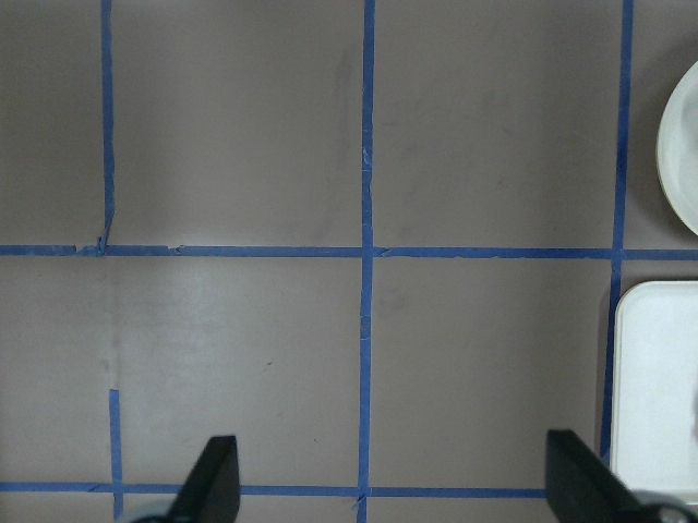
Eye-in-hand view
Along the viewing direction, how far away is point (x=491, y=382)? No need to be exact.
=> 50 cm from the camera.
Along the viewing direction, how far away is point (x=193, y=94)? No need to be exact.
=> 47 cm from the camera.
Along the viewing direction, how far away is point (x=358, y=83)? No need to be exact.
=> 47 cm from the camera.
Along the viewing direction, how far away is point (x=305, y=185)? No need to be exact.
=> 48 cm from the camera.
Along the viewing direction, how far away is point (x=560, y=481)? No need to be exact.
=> 14 cm from the camera.
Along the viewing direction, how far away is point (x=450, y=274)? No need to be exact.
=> 49 cm from the camera.
